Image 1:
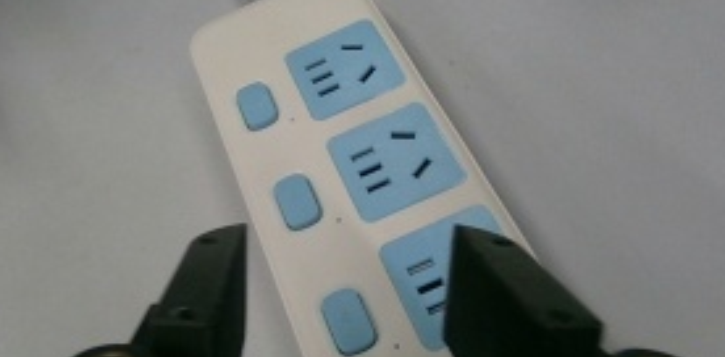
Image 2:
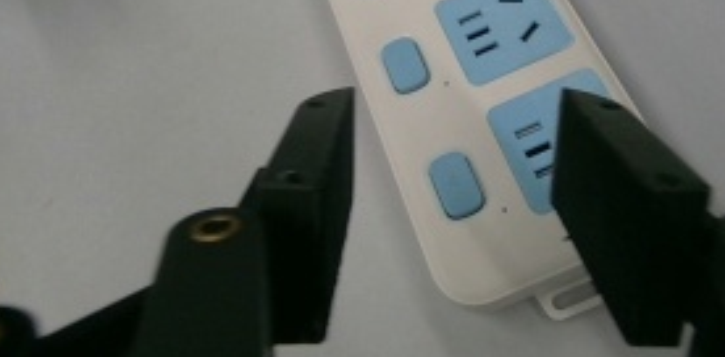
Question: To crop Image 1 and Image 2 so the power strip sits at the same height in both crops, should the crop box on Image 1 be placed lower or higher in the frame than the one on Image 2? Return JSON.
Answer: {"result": "lower"}

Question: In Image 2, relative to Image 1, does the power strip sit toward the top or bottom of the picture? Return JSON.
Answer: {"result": "top"}

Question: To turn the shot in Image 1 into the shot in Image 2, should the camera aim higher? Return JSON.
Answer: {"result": "no"}

